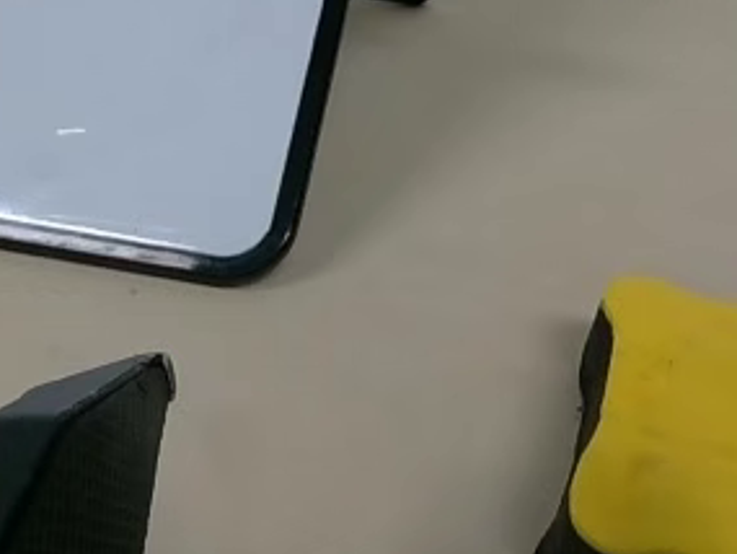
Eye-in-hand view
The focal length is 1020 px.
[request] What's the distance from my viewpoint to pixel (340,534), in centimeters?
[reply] 18.9 cm.
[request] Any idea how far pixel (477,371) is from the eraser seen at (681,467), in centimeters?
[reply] 6.1 cm.
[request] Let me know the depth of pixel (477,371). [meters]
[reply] 0.225 m.
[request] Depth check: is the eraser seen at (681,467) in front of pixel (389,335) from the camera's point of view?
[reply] Yes.
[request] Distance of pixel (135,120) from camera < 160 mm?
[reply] No.
